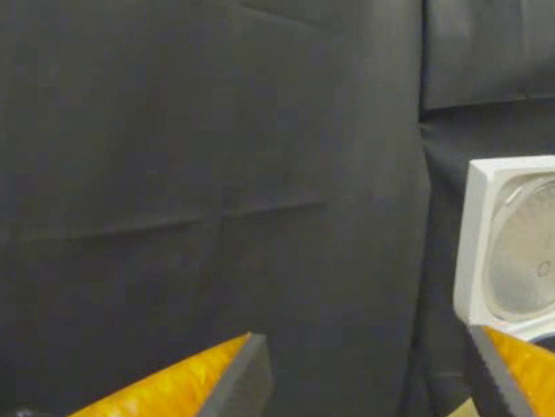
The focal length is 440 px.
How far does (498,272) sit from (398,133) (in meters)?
0.639

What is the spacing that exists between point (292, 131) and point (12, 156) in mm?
508

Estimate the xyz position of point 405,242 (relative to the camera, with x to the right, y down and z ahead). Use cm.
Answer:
(31.1, 10.1, 103.8)

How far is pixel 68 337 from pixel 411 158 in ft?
2.930

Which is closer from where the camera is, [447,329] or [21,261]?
[21,261]

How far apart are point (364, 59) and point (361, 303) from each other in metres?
0.641

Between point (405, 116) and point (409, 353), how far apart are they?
28.07 inches

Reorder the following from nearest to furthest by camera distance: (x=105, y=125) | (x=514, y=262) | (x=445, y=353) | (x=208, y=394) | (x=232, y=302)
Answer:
1. (x=208, y=394)
2. (x=514, y=262)
3. (x=105, y=125)
4. (x=232, y=302)
5. (x=445, y=353)

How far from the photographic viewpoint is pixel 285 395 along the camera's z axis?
32.45 inches

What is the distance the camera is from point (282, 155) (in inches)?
31.49

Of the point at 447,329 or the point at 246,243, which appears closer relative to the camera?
the point at 246,243

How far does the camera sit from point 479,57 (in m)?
0.934

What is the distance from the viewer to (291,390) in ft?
2.731

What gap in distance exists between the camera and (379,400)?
3.258 feet

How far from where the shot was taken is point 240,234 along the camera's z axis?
751 mm

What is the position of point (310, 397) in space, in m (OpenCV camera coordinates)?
(0.049, 0.468, 0.863)

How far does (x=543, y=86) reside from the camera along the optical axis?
807mm

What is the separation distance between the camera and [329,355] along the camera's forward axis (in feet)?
2.935

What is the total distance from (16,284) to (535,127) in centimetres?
104.5

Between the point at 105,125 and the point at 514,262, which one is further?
the point at 105,125

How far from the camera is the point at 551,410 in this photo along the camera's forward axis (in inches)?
3.38

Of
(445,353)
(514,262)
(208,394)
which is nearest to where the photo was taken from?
(208,394)

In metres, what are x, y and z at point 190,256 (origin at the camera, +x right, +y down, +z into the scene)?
(-0.142, 0.089, 0.690)
